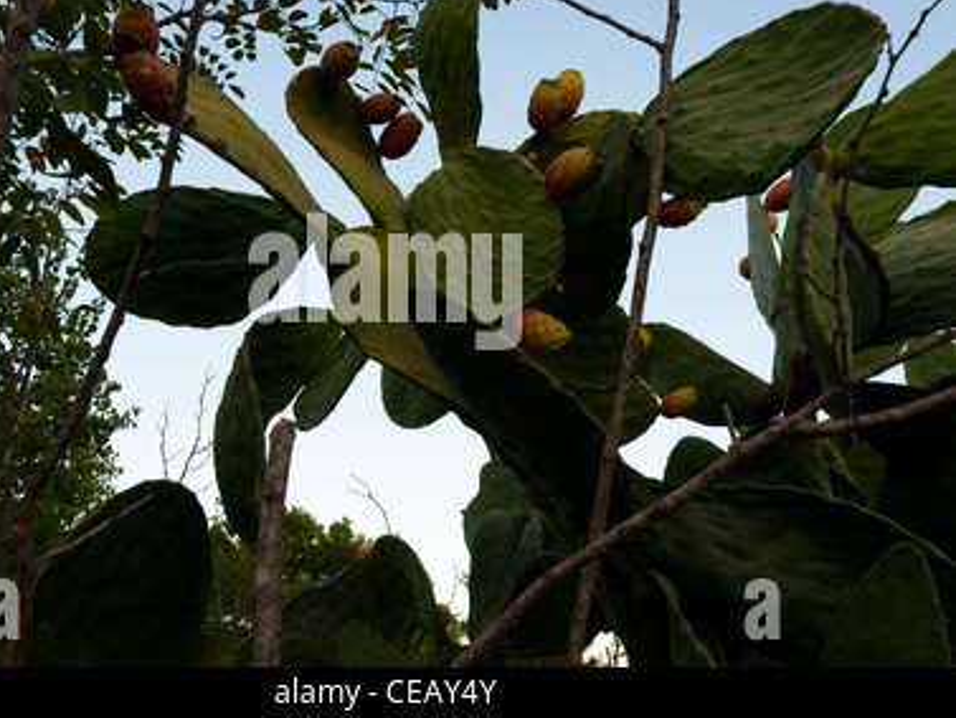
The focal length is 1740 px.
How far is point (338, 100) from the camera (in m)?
2.337
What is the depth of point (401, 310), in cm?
173.8
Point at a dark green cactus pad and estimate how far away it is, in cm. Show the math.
Pixel: (764, 100)
Edge pixels: (665, 176), (876, 16)
Span in pixels = √((876 - 665)² + (176 - 16)²) = 265 px
Real span ≈ 29.6 cm
Distance from the camera = focal length · real span / span in pixels = 1740 · 29.6 / 265 = 194.4 cm
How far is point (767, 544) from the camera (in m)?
1.682
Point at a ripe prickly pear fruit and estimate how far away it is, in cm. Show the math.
Pixel: (148, 84)
Edge pixels: (130, 54), (166, 120)
Span in pixels = √((166 - 130)² + (120 - 54)²) = 75 px
Real span ≈ 8.5 cm
Distance from the camera = focal length · real span / span in pixels = 1740 · 8.5 / 75 = 197.2 cm
